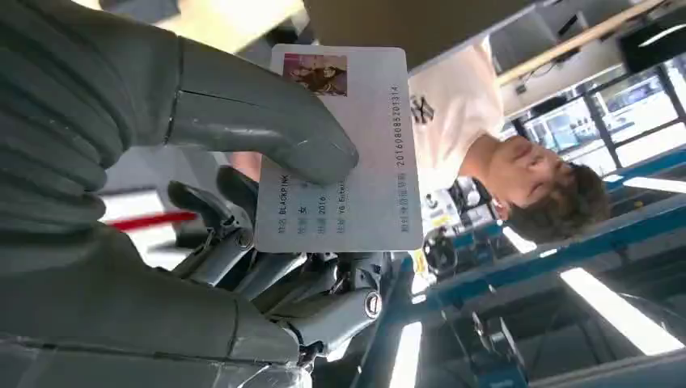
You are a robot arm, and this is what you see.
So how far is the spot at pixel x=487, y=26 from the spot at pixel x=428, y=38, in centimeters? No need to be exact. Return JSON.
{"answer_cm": 4}
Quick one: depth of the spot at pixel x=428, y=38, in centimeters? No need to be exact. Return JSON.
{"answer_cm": 23}
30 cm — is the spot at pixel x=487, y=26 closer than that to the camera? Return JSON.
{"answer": true}
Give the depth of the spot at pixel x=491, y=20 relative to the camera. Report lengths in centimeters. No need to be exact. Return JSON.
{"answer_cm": 21}
